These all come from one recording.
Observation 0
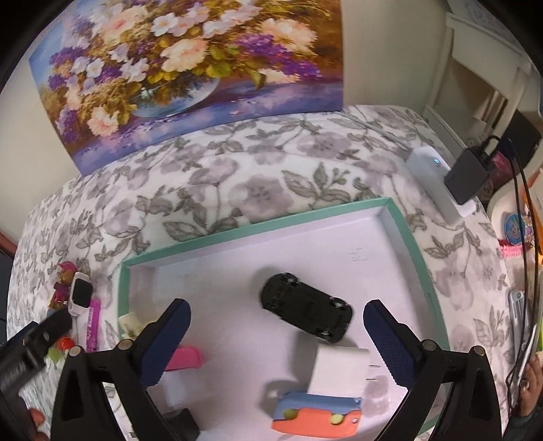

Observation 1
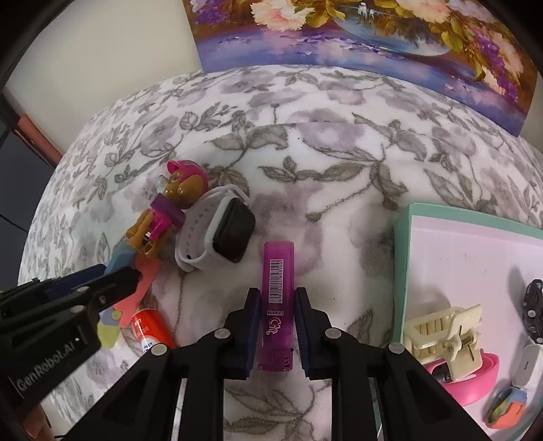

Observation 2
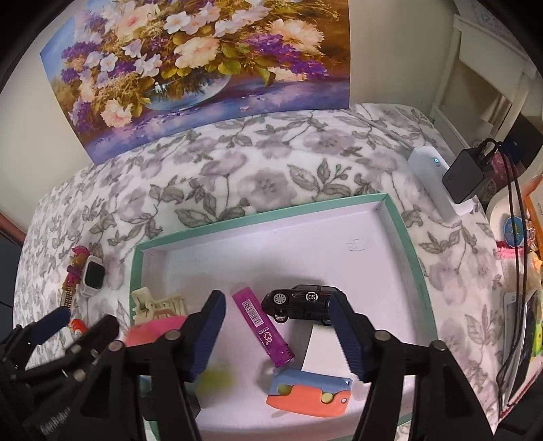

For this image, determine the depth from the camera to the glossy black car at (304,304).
Close to 6.4 inches.
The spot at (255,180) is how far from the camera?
Looks like 10.2 inches.
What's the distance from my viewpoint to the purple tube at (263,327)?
6.9 inches, roughly.
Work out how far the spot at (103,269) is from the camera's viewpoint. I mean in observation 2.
Depth: 9.0 inches.
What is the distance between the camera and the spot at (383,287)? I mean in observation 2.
Estimated at 7.4 inches.
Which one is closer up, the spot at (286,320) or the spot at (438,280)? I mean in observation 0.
The spot at (286,320) is closer.
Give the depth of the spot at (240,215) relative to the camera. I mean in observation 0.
It's roughly 8.9 inches from the lens.
